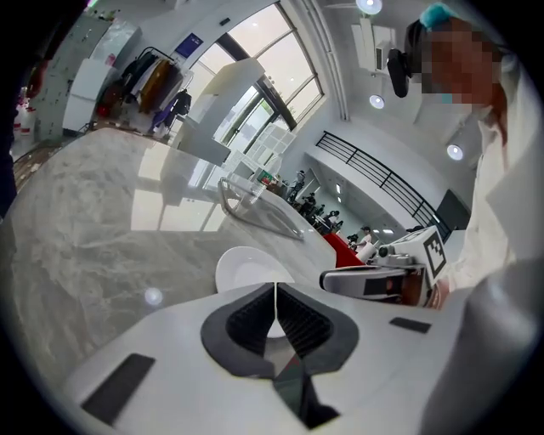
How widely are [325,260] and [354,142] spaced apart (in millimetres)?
5517

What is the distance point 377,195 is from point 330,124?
3.52 meters

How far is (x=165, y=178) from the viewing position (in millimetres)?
230

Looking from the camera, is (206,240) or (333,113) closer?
(206,240)

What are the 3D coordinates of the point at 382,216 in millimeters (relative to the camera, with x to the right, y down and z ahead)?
(4314, -63, 4119)

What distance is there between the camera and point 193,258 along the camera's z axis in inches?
5.96

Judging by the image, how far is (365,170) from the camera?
3.81 meters

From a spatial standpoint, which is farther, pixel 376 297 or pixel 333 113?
pixel 333 113

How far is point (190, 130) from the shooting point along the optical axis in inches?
51.60

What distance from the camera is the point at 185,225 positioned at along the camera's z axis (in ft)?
0.60

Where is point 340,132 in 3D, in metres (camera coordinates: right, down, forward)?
(2.776, -3.523, 4.326)

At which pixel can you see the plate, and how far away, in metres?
[240,264], 0.192 metres

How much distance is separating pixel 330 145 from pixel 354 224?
398.5 centimetres

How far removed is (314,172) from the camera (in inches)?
236.48

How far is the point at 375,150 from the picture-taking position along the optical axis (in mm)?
3656

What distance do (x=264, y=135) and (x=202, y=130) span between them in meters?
2.23

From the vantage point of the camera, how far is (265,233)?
356 mm

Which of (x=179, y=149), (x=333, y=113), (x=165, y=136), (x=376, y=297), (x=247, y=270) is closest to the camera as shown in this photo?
(x=376, y=297)
